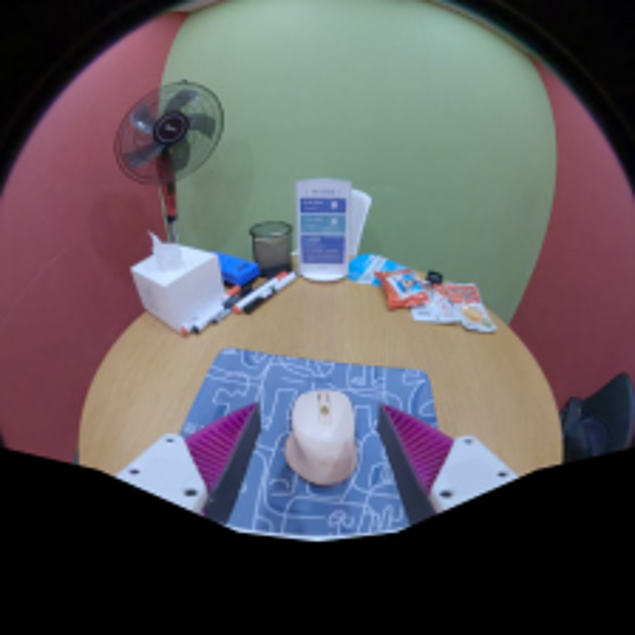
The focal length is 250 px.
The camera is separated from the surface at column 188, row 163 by 71.4 cm.
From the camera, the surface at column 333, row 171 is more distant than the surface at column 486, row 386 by 74.2 cm.
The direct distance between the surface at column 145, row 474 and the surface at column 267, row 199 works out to 130.0 cm.
